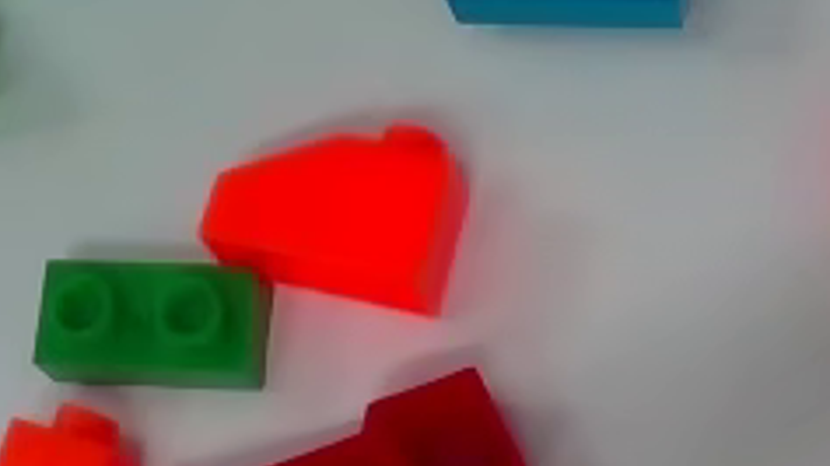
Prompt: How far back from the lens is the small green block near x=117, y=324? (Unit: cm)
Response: Approximately 29.7 cm.

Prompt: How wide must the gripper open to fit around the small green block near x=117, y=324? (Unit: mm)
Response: roughly 17 mm

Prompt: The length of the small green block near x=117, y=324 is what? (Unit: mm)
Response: around 32 mm

